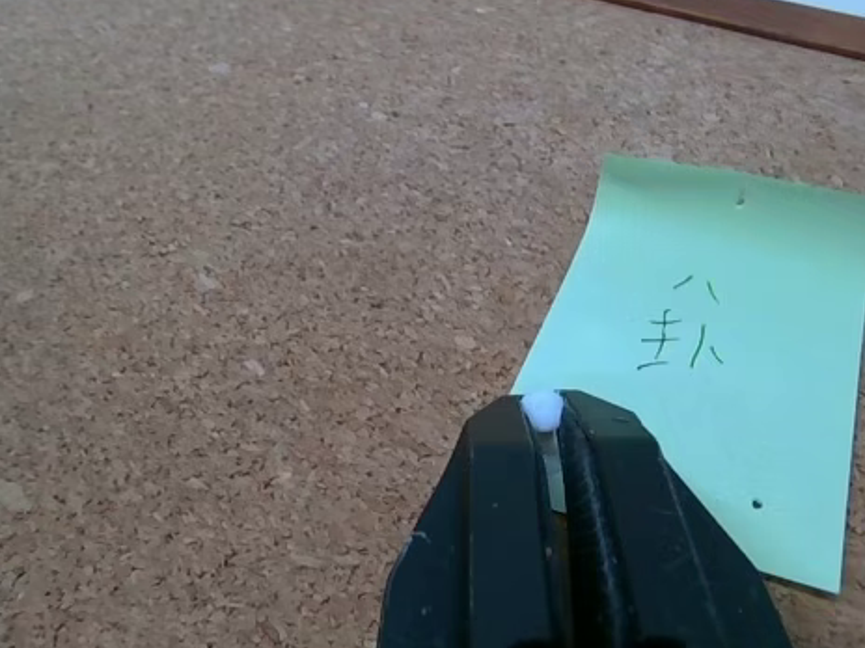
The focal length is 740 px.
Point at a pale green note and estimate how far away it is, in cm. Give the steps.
Position in the image: (729, 352)
Edge pixels: (536, 337), (859, 396)
Apparent size = sqrt((859 - 536)^2 + (396 - 337)^2) = 328 px
Actual size: about 5.1 cm
Distance from the camera = focal length * actual size / apparent size = 740 * 5.1 / 328 = 11.5 cm
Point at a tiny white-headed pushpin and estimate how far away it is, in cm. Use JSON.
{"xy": [539, 406], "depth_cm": 9.9}
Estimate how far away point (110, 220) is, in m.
0.154
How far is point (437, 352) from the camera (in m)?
0.124
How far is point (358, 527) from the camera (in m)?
0.104
